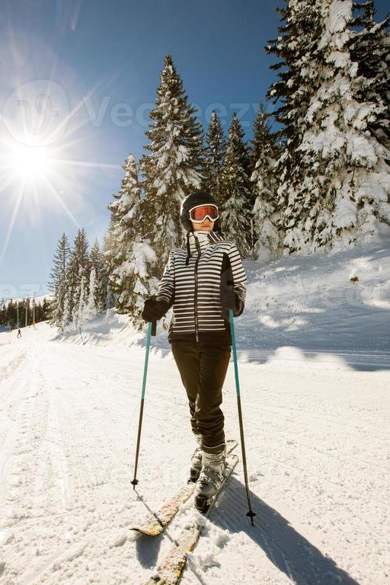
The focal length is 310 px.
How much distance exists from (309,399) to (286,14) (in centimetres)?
2081

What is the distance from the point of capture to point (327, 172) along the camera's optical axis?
587 inches

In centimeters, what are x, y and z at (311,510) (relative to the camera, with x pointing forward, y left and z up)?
(212, -80, -152)

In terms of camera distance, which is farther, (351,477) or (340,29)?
(340,29)

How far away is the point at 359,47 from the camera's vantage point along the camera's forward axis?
16491mm

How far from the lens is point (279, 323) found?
36.8ft

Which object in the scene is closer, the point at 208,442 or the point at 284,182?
the point at 208,442

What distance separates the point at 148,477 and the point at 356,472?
5.72 feet

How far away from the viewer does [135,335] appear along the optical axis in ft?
68.6

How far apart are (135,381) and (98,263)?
50.7 m

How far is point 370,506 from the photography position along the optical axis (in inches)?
83.5

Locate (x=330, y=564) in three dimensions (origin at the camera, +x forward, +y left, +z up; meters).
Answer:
(1.68, -0.75, -1.51)

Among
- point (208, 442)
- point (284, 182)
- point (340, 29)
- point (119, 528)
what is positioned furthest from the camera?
point (284, 182)

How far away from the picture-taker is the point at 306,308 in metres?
11.6

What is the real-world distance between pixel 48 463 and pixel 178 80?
867 inches

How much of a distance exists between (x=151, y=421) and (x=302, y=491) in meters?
2.28

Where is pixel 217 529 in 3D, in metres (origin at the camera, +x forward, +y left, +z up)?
(1.98, -0.14, -1.57)

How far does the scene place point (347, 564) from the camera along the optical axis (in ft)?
5.50

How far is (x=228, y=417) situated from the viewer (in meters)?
4.07

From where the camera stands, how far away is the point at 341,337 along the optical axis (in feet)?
27.3

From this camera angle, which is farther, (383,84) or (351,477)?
(383,84)

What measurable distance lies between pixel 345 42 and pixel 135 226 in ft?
46.4

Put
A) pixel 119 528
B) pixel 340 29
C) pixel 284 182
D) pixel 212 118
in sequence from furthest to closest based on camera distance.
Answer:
1. pixel 212 118
2. pixel 284 182
3. pixel 340 29
4. pixel 119 528
